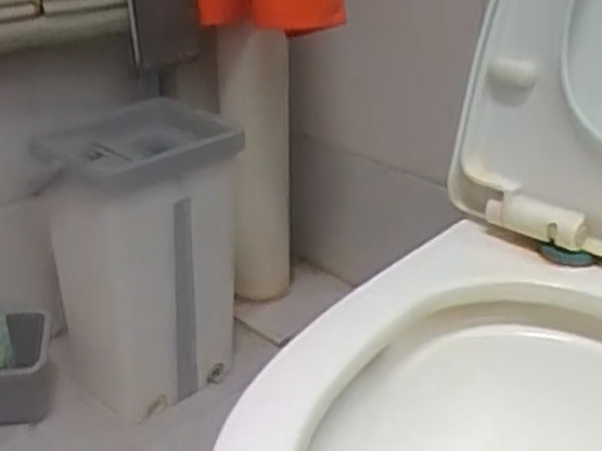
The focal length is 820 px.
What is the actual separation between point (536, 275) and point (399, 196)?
0.67 metres

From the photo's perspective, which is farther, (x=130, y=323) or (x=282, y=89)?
(x=282, y=89)

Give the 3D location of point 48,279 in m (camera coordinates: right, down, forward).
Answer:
(-0.335, 0.071, 1.093)

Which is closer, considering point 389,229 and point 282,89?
point 282,89

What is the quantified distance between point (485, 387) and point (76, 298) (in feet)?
1.95

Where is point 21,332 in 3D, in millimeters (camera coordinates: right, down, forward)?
(-366, 140, 1078)

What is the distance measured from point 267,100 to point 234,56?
0.347 ft

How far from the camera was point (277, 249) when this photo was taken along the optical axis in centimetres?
134.2

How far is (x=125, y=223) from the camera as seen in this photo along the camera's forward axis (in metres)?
0.97

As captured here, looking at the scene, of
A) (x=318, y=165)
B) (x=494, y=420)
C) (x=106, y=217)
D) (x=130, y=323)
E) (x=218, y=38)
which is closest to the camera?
(x=494, y=420)

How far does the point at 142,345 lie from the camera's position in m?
1.11

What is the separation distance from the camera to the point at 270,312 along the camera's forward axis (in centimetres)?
137.7

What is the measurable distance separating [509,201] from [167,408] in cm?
59.4

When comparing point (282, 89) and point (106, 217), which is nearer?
point (106, 217)

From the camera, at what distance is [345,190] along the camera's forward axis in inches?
57.77

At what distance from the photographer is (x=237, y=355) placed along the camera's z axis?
1274 millimetres

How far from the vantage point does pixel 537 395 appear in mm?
741

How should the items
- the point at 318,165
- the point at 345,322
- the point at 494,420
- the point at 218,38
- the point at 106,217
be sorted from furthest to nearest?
the point at 318,165 → the point at 218,38 → the point at 106,217 → the point at 494,420 → the point at 345,322

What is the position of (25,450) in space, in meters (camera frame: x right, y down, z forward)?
(-0.358, 0.293, 1.072)

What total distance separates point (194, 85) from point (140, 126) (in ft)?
0.90

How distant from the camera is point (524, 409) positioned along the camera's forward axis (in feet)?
2.44

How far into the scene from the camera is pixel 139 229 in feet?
3.15

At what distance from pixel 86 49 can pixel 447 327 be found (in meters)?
0.61
